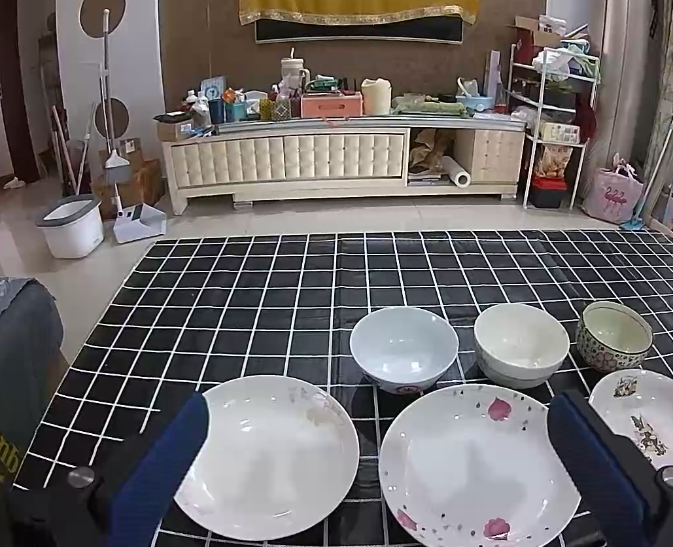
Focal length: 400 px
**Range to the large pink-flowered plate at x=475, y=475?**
0.310 metres

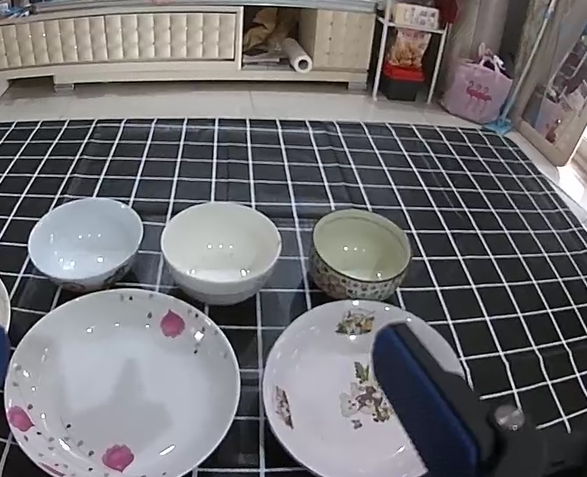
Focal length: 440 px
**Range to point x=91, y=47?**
1.484 metres

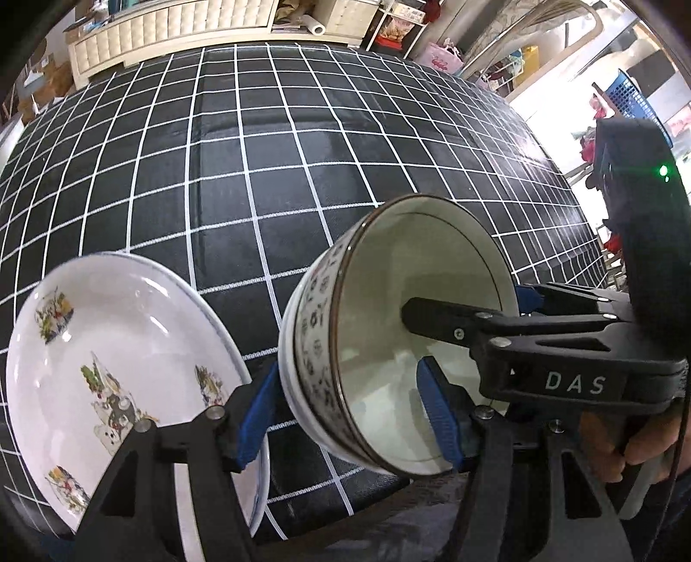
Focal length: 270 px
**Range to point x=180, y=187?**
0.161 metres

